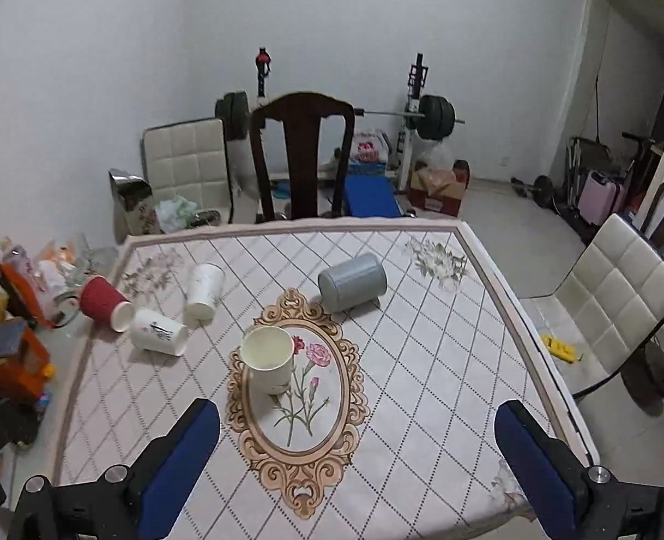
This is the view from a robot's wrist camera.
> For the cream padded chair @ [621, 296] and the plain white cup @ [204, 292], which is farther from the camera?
The cream padded chair is the farther one.
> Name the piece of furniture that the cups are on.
A table with a patterned cover
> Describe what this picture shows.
Several paper cups and a grey cylindrical container sit on a table with a patterned cover, with chairs and a barbell behind it and two dark gripper fingers in the foreground.
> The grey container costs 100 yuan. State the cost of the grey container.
100 yuan
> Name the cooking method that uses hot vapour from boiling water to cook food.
Steaming
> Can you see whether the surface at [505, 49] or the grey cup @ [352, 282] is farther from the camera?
The surface at [505, 49] is more distant.
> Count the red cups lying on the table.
There is one red cup on the table.
